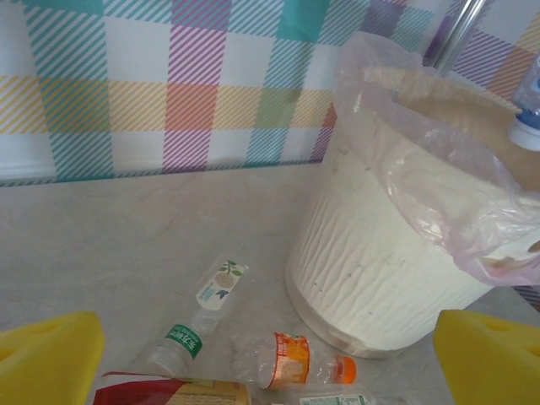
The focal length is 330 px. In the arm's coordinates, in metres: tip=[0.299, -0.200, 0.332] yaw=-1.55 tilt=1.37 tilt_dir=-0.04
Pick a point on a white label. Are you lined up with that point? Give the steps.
White label: at (216, 290)
Where the gripper would land if it went straight down: below the image
Error right in the image: about 0.006 m
Error up in the image: about 0.194 m
Image right, in the arm's axes = (cos(yaw), sin(yaw)) = (cos(-1.55), sin(-1.55)) = (0.021, -1.000)
Image up, in the arm's axes = (-sin(yaw), cos(yaw)) = (1.000, 0.021)
Move = error right * image right + error up * image up = 0.006 * (0.021, -1.000) + 0.194 * (1.000, 0.021) = (0.194, -0.002) m
Target = tip + move = (0.299, -0.200) + (0.194, -0.002) = (0.493, -0.202) m
Distance to move = sqrt(0.194^2 + (-0.002)^2) = 0.194 m
Lined up (within 0.02 m)? 0.194 >= 0.02, so no
